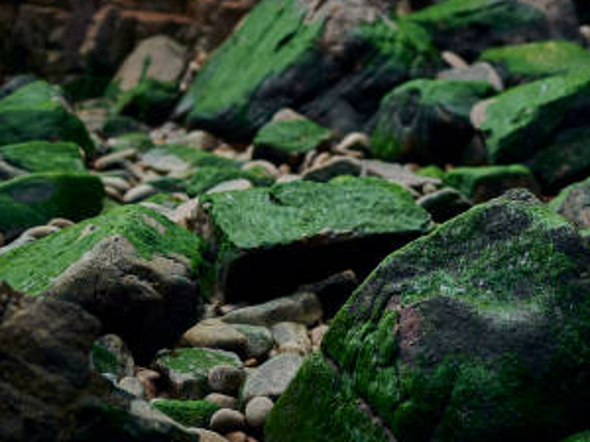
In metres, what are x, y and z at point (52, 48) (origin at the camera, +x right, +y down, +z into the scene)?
(-2.39, -1.70, 9.47)

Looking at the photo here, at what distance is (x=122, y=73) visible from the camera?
9253 mm

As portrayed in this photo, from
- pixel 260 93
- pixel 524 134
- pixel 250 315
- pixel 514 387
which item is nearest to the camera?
pixel 514 387

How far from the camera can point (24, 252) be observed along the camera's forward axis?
13.7 ft

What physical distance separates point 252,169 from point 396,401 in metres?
3.58

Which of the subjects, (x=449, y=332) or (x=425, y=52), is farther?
(x=425, y=52)

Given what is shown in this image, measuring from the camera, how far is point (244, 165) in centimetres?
641

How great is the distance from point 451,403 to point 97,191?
11.0 feet

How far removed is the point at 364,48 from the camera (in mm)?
7372

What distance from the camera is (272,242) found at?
4.20 m

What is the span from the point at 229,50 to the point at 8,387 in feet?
21.1

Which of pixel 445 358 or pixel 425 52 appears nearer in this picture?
pixel 445 358

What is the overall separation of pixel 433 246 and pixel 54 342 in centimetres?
129

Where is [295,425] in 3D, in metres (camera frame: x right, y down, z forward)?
(0.00, 0.68, 3.06)

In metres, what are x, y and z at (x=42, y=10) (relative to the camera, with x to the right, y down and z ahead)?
(-2.49, -2.07, 9.50)

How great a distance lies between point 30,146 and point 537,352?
431cm

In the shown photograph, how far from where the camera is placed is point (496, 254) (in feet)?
9.74

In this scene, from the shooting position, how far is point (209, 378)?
11.7 ft

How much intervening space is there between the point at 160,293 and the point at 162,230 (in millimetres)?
531

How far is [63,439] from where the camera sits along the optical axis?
240cm

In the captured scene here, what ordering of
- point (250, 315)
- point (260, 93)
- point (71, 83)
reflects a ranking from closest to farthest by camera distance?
point (250, 315)
point (260, 93)
point (71, 83)

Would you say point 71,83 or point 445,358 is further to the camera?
point 71,83

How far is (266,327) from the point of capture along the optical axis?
4093 mm
